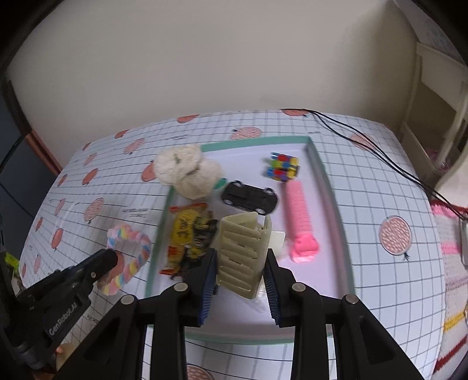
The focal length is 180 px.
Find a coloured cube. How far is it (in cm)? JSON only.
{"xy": [283, 169], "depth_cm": 24.5}
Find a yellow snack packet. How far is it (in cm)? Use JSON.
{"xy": [184, 231], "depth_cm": 21.6}
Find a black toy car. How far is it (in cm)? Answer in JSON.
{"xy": [248, 197], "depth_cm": 23.0}
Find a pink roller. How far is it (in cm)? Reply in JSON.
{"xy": [298, 210], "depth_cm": 20.7}
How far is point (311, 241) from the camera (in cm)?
18.0
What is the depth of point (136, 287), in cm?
21.1
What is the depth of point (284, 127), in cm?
35.2
